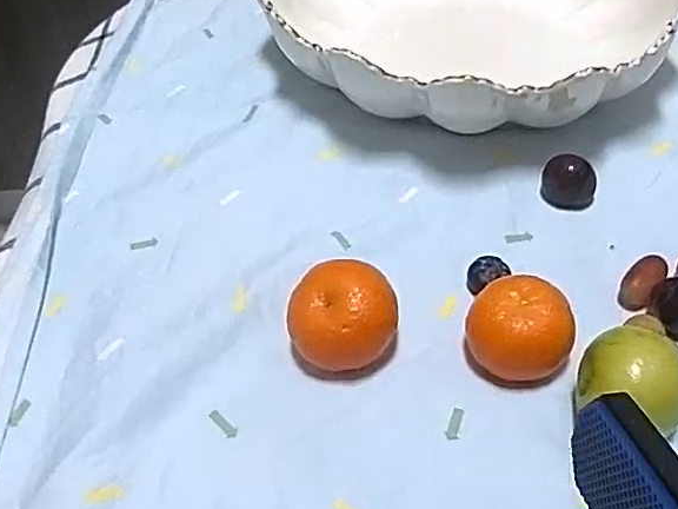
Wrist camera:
A tight bounding box around the orange fruit at (341, 309) must grow to also include the green apple at (636, 362). Which side edge has to be pushed outward, the left or right one?
1. left 2. right
2

For an arm entering from the right edge of the camera's view, which of the green apple at (636, 362) or the orange fruit at (341, 309) is first in line?
1. the green apple 2. the orange fruit
1

